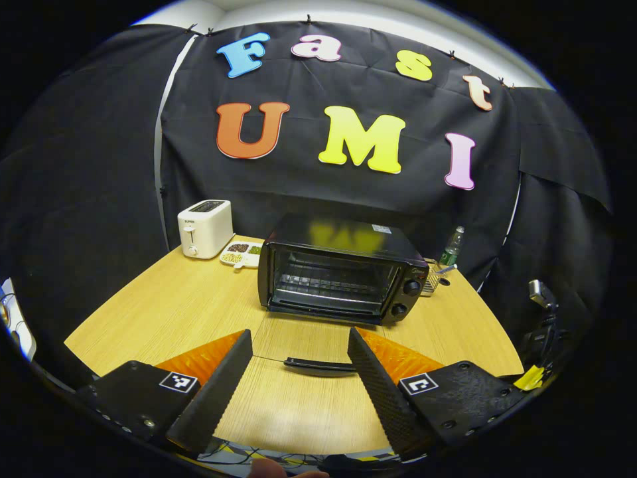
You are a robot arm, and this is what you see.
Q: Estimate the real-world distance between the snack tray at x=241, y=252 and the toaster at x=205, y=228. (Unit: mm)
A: 147 millimetres
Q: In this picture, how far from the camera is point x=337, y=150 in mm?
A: 710 millimetres
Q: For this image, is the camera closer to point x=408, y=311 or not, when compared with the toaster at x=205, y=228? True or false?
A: true
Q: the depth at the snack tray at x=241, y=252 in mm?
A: 615 millimetres
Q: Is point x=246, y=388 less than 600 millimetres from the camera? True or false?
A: true
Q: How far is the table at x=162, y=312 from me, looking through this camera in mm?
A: 335 millimetres
